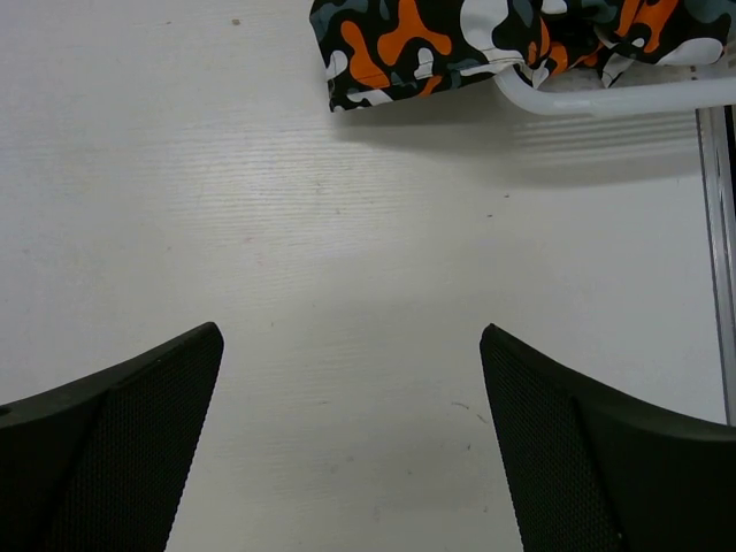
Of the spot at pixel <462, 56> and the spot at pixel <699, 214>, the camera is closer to the spot at pixel <462, 56>.
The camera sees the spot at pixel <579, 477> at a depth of 3 inches.
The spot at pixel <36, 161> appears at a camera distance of 14 inches.
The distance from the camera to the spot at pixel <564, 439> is 3 inches.
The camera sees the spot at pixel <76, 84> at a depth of 14 inches.
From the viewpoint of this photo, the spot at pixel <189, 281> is 15 inches away.
